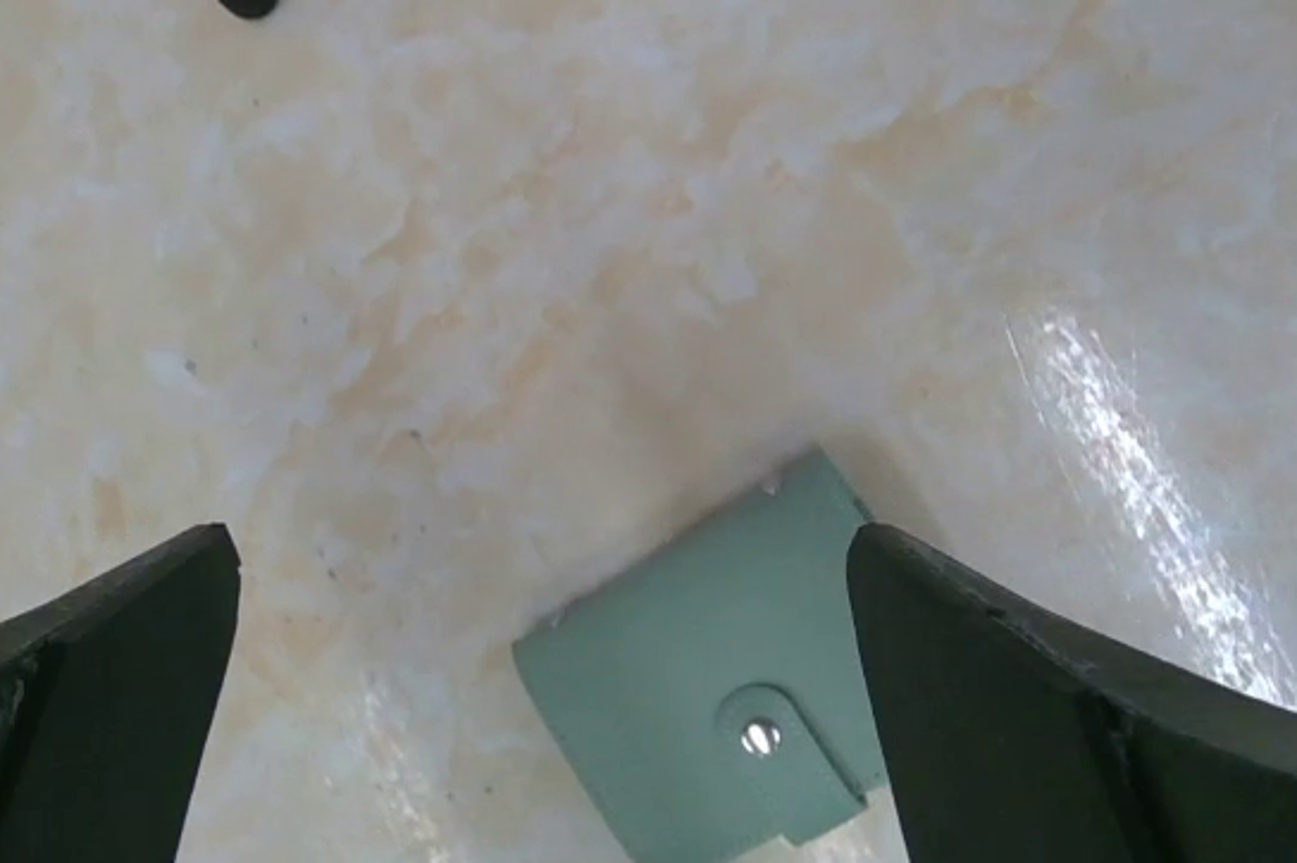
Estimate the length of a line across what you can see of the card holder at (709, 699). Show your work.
Real size ≈ 8.3 cm
Edge pixels: (662, 549), (836, 825)
Size in the image = √((836 − 662)² + (825 − 549)²) = 326 px
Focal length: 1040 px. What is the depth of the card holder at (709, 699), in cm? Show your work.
Distance = focal length × real size ÷ size in the image = 1040 × 8.3 ÷ 326 = 26.5 cm
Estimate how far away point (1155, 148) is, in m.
0.257
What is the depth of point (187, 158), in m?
0.341
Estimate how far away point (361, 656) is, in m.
0.321
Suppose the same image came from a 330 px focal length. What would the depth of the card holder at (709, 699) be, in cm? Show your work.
Distance = focal length × real size ÷ size in the image = 330 × 8.3 ÷ 326 = 8.4 cm
